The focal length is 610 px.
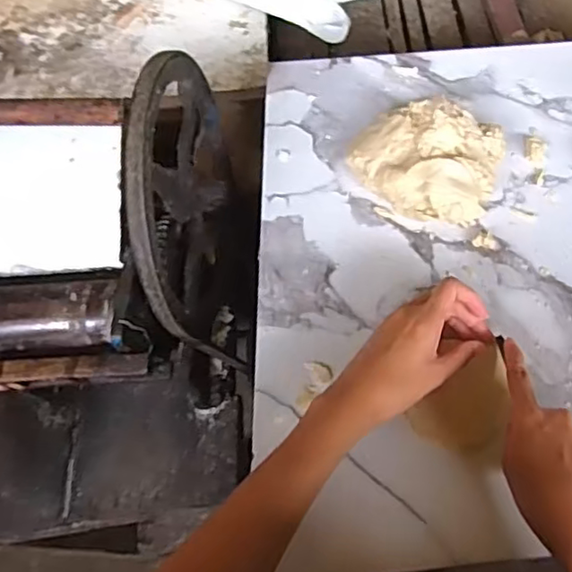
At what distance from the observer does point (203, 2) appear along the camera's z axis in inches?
40.41

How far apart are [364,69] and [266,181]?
0.552 ft

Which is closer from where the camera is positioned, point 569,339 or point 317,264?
point 569,339

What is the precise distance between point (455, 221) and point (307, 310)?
0.151m

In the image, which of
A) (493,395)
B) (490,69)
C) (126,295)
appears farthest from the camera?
(490,69)

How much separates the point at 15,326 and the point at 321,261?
0.823 ft

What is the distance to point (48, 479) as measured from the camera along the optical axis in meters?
0.748

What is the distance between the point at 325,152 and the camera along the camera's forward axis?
0.603m

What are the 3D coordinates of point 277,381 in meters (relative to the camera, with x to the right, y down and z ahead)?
(-0.001, 0.074, 0.516)

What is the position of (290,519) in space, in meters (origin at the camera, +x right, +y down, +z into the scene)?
(0.009, 0.141, 0.404)

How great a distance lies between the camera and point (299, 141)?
0.613 meters

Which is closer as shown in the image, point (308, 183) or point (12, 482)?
point (308, 183)

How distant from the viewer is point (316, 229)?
1.866 feet

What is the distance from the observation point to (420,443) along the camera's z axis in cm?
47.6

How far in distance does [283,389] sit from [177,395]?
283mm

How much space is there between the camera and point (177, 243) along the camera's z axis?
608 mm

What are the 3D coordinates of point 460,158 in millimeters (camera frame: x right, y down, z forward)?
(150, -109, 495)

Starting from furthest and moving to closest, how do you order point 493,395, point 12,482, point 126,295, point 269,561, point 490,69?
point 12,482 > point 490,69 > point 126,295 > point 493,395 > point 269,561

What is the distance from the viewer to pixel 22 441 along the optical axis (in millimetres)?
776

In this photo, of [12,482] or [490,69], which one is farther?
[12,482]

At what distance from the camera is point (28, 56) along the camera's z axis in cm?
102.4

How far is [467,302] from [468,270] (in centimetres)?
6.7

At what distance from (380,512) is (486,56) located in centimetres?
46.5
